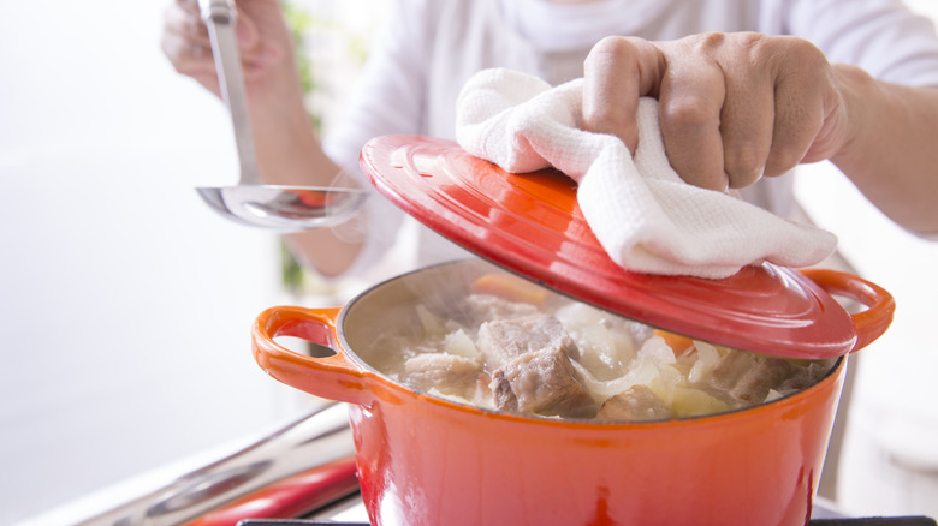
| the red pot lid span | 20.0 centimetres |
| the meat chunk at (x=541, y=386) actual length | 4.6 centimetres |
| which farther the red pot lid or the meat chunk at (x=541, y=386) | The meat chunk |
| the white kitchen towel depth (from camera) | 33.7 centimetres |
